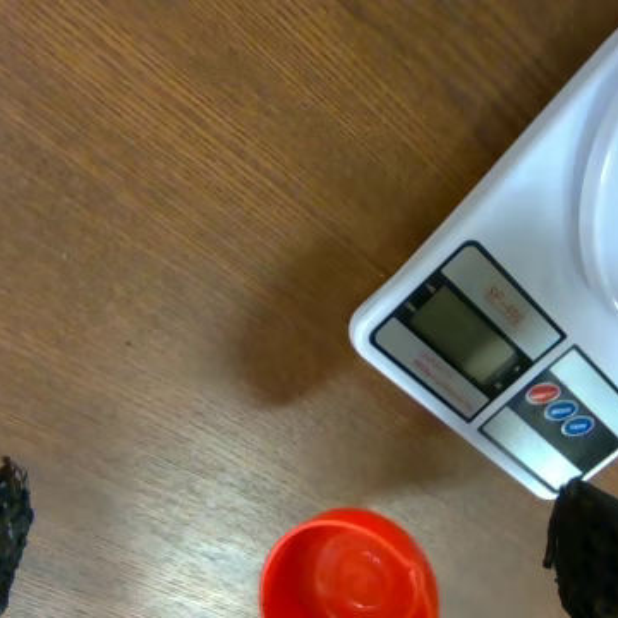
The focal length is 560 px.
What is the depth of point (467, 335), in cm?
22.5
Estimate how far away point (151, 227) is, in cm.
20.1
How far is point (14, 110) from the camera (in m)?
0.179
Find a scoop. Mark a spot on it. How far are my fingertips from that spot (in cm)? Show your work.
Where the fingertips would meet: pixel (293, 507), depth ≈ 9.5 cm
Scoop: pixel (349, 567), depth ≈ 19.3 cm
Ahead = object depth - fingertip depth = 19.3 - 9.5 = 9.8 cm
Right of the fingertips ≈ 1.8 cm
Down from the fingertips ≈ 5.6 cm
Distance = sqrt(ahead^2 + right^2 + down^2) = sqrt(9.8^2 + 1.8^2 + 5.6^2) = 11.4 cm
